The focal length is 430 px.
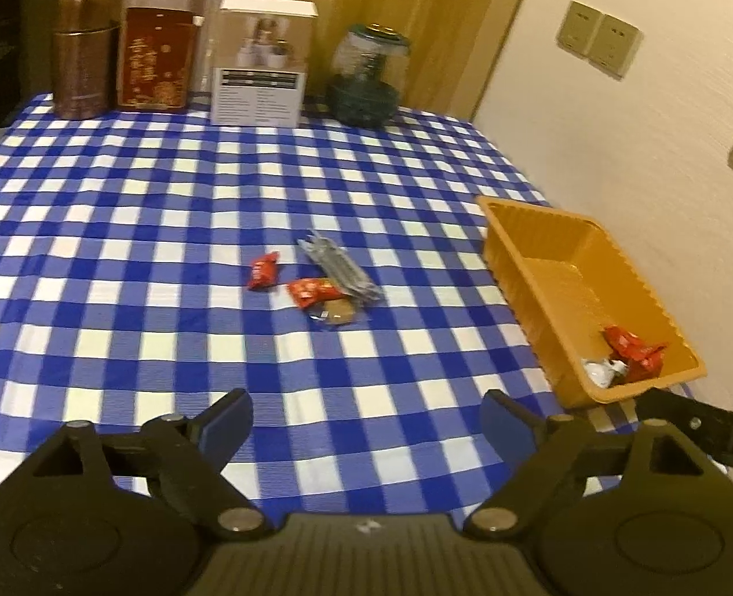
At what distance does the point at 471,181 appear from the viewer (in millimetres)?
654

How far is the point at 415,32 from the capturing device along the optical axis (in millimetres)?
686

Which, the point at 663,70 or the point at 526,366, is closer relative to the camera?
the point at 526,366

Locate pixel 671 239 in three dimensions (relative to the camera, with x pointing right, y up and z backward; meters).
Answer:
(0.404, 0.076, -0.466)

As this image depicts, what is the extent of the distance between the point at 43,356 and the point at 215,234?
21.5cm

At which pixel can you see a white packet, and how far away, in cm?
(602, 371), 36.1 cm

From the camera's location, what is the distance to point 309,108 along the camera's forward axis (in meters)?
0.699

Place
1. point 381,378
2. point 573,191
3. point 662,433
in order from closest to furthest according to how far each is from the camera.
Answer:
point 662,433 → point 381,378 → point 573,191

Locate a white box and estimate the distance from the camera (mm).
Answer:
[263,63], 536 mm

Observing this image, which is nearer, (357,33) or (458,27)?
(357,33)

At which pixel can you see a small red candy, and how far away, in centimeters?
(263, 270), 38.3 centimeters

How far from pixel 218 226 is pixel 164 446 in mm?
383

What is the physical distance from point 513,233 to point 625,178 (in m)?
0.218

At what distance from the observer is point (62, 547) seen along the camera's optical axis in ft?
0.146

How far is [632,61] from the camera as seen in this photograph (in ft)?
1.573

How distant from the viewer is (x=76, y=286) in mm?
323

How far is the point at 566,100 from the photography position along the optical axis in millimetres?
616

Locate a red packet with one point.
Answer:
(634, 350)

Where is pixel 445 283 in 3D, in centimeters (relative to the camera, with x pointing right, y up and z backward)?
(8.4, 1.6, -45.7)

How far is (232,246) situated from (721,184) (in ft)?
1.896

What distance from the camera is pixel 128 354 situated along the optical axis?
0.298 m

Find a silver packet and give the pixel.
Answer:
(342,269)

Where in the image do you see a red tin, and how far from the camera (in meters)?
[156, 60], 0.510 meters
